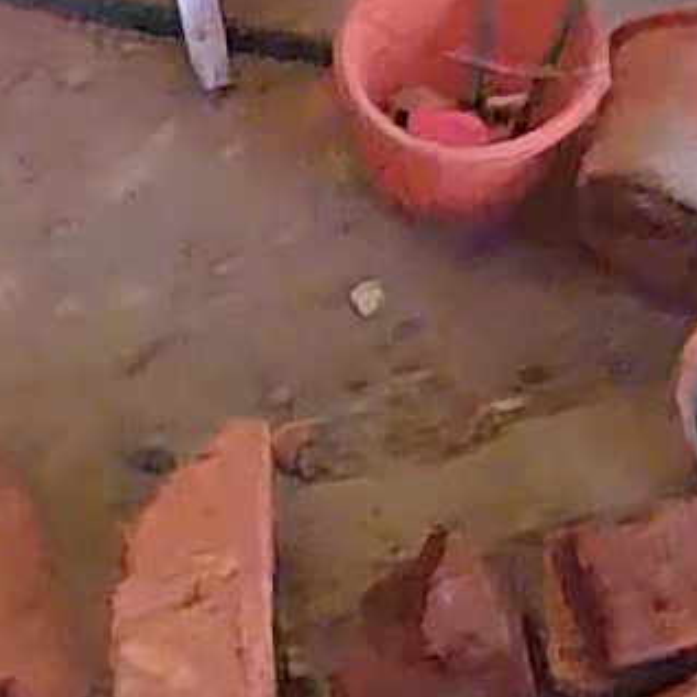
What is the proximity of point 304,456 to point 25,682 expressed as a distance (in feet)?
0.879

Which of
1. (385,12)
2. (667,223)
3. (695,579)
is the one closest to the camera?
(695,579)

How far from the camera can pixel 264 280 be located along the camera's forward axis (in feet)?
3.939

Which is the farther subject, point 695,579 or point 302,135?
point 302,135

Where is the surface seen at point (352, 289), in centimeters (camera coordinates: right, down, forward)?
(0.3, -4.9, 118.6)

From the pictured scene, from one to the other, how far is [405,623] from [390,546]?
138 mm

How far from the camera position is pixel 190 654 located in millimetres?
863

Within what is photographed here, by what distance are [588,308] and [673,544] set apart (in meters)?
0.308

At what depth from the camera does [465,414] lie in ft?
3.659

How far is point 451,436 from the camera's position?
110.6 cm

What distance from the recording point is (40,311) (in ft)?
3.814

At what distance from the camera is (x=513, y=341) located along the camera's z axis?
3.820ft

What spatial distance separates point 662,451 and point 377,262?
290mm

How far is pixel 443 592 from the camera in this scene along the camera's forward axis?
0.863m

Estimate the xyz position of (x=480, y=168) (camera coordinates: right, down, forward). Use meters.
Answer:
(0.106, -0.145, 1.153)

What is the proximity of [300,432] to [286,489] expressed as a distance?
0.069 metres

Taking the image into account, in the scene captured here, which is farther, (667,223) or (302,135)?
(302,135)

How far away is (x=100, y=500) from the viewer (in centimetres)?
108.5

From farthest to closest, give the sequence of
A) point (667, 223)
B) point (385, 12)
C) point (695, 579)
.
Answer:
point (385, 12) > point (667, 223) > point (695, 579)

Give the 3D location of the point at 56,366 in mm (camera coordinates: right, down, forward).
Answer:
(-233, 14, 1138)

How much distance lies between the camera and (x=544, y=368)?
1.156 metres

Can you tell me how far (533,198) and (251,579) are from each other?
0.434 metres
